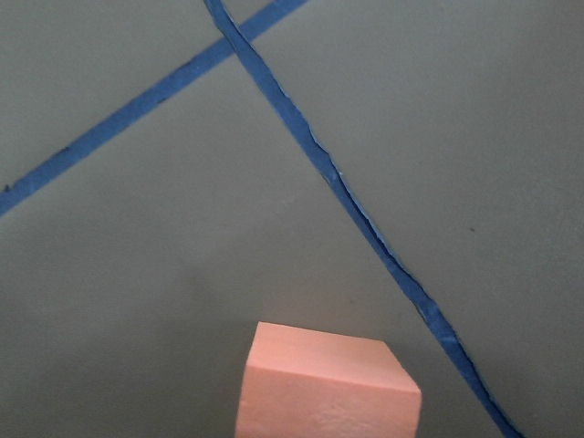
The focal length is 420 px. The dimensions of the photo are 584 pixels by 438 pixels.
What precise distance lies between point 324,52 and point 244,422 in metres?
0.17

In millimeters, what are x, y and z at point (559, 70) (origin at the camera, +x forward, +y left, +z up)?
(205, -130, 73)

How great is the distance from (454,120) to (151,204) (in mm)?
153

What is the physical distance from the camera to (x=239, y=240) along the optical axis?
207 millimetres

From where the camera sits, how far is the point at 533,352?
20.4 cm

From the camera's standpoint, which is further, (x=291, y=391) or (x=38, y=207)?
(x=38, y=207)

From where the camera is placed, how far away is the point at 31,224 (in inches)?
8.20

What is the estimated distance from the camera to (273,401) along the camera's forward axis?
0.478 ft

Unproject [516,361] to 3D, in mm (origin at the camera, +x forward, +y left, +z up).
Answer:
(204, -108, -68)

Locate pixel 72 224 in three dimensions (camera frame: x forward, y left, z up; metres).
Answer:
(0.208, 0.108, -0.001)

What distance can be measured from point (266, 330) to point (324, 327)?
3.0cm

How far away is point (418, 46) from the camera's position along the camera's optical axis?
207 mm

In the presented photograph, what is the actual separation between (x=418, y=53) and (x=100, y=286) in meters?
0.19

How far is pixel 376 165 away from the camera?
0.21 meters

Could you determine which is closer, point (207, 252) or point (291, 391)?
point (291, 391)

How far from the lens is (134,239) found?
20.7 centimetres

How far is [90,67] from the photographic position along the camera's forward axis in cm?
20.9

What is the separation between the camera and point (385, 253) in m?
0.21

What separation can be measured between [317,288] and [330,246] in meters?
0.02

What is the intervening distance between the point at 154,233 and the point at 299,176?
0.08 meters
